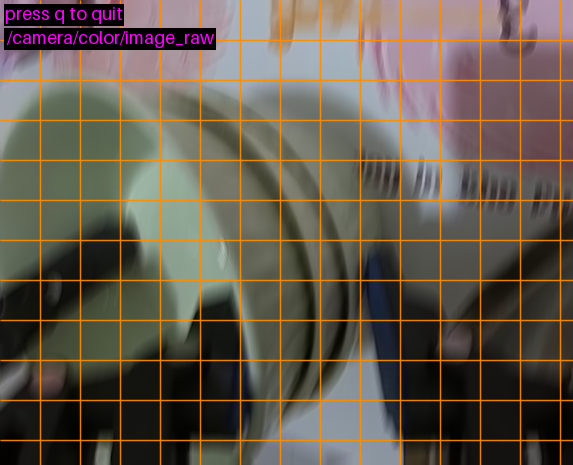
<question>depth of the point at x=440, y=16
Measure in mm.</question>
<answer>About 140 mm</answer>
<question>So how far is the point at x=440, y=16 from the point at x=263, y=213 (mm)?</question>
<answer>About 102 mm</answer>
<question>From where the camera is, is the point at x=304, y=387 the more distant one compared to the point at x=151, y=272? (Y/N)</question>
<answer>N</answer>
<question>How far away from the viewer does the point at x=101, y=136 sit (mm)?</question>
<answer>About 135 mm</answer>
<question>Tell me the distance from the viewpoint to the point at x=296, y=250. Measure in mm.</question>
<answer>About 105 mm</answer>
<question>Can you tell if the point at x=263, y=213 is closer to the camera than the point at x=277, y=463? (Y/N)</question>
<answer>Y</answer>
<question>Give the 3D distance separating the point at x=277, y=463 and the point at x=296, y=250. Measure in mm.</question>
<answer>About 1318 mm</answer>
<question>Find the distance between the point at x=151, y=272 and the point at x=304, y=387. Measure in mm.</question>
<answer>About 79 mm</answer>
